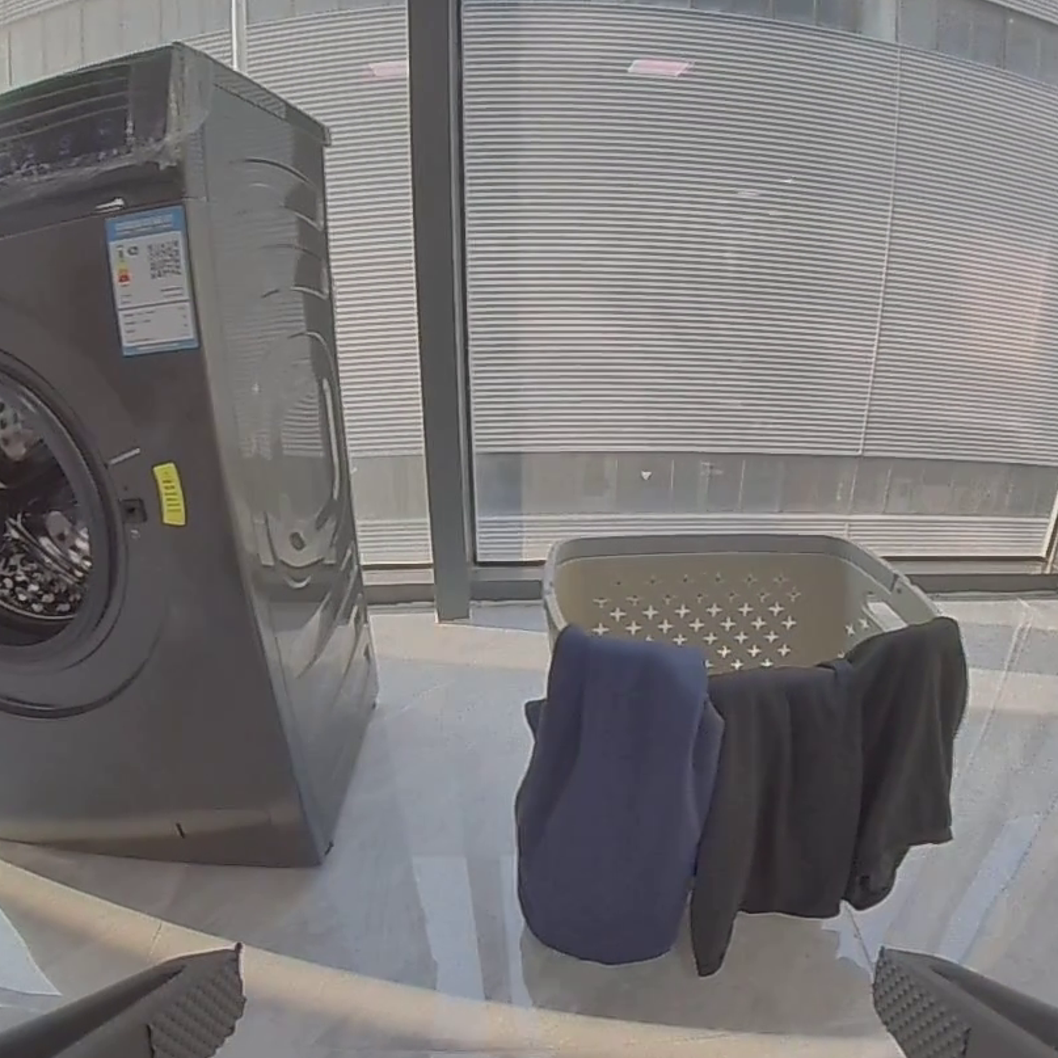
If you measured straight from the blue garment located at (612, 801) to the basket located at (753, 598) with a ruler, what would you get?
362 mm

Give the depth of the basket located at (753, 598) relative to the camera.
814 mm

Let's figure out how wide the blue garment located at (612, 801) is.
166 mm

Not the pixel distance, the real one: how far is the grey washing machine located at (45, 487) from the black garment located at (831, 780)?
877 mm

